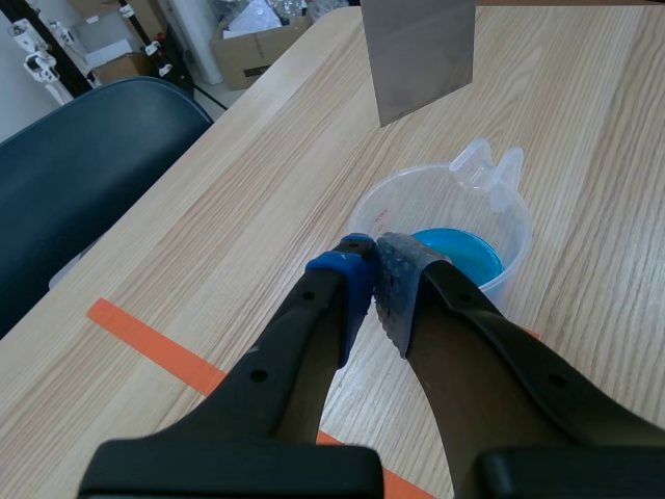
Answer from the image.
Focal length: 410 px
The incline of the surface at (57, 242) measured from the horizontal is 73 degrees.
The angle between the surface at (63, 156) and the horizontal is 51 degrees.
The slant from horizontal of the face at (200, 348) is 0 degrees.
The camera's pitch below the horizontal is 49 degrees.
